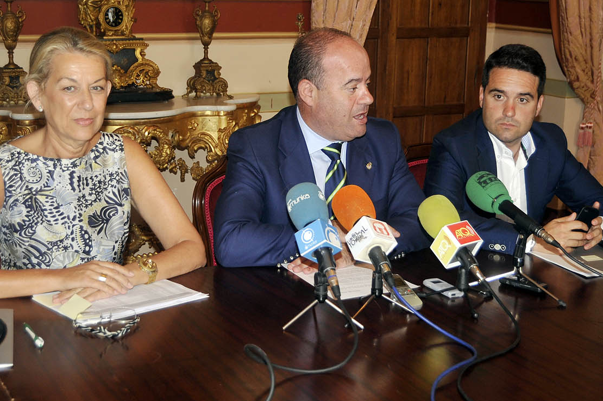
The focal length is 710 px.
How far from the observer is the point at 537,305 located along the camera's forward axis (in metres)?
1.80

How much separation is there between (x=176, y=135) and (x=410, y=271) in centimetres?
227

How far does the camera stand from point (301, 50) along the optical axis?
8.34ft

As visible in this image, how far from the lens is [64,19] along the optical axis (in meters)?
4.20

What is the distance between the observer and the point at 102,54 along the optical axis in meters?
2.22

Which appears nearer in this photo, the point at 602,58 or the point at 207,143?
the point at 207,143

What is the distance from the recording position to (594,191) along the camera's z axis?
112 inches

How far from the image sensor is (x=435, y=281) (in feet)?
6.32

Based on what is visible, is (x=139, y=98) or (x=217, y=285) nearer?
(x=217, y=285)

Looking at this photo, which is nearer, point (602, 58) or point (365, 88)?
point (365, 88)

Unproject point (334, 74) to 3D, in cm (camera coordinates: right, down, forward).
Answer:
(12, -43, 247)

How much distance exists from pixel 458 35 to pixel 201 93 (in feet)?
7.29

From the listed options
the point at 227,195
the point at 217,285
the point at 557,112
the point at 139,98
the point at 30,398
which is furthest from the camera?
the point at 557,112

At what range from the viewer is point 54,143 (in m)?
2.26

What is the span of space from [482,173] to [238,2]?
3078 millimetres

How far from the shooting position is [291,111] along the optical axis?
2606 mm

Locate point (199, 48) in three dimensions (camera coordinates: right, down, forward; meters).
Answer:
(-0.66, -0.98, 4.61)

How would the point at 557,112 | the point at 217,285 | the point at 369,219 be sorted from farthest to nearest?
the point at 557,112 → the point at 217,285 → the point at 369,219

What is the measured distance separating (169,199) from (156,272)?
41 centimetres

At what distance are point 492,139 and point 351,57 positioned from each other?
0.72 meters

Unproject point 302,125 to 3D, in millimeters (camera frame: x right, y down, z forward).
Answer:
(3, -270, 2571)

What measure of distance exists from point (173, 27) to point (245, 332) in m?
3.29

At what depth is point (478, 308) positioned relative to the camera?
1767 millimetres
